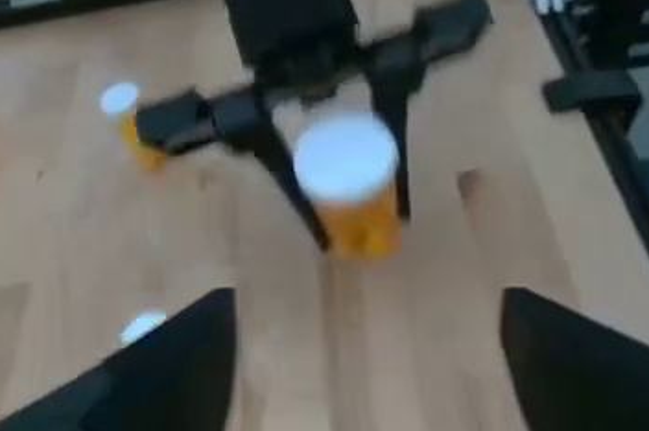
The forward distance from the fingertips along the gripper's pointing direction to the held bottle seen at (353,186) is 0.141 m.
